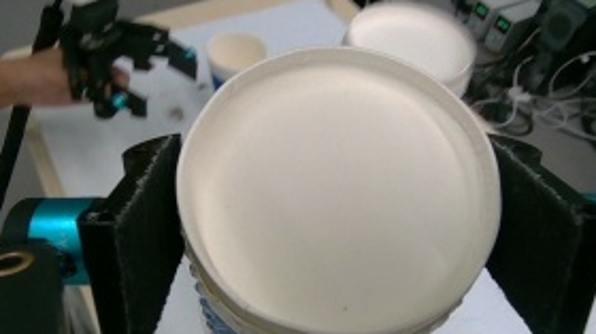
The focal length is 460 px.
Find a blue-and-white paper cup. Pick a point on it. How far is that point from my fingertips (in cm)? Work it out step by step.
Where the fingertips would meet: at (326, 217), depth ≈ 11.2 cm
Blue-and-white paper cup: at (337, 179), depth ≈ 9.2 cm
Ahead = object depth − fingertip depth = 9.2 − 11.2 = -2.0 cm
Right of the fingertips ≈ 0.1 cm
Down from the fingertips ≈ -0.9 cm
Distance = √(ahead² + right² + down²) = √((-2.0)² + 0.1² + (-0.9)²) = 2.2 cm
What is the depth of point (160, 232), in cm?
8.8
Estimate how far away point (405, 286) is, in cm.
8.3
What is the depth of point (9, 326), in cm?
5.5
